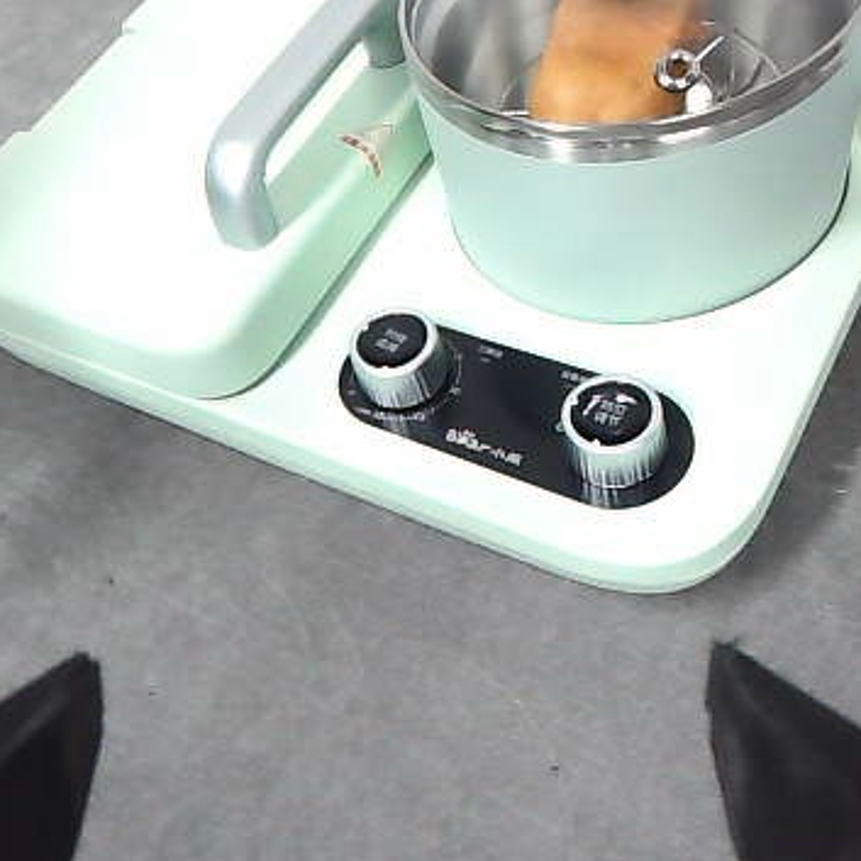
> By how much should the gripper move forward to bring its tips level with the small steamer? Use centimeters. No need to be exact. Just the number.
25
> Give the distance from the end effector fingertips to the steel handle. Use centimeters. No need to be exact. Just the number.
33
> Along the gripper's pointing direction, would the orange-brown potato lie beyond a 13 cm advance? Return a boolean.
true
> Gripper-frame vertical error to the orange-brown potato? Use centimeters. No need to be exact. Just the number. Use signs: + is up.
6
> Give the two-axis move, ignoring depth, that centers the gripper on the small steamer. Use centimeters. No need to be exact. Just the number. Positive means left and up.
(-8, 1)
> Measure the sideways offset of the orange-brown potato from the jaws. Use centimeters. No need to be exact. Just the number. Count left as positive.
-7
